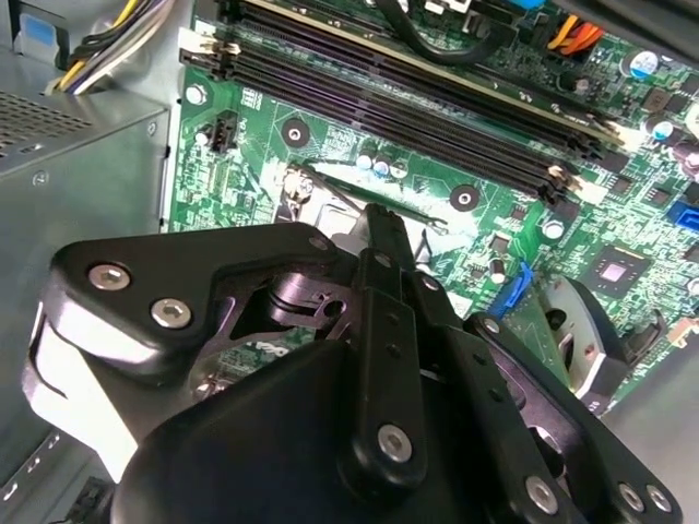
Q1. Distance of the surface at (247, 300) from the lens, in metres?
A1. 0.103 m

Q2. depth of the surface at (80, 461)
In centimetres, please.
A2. 20.7 cm

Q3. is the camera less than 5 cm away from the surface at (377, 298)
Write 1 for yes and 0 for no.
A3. 0

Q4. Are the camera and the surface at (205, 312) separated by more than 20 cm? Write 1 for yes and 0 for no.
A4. 0

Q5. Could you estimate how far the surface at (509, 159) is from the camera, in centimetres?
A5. 16.4 cm

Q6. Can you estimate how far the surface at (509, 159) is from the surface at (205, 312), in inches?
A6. 5.2 in

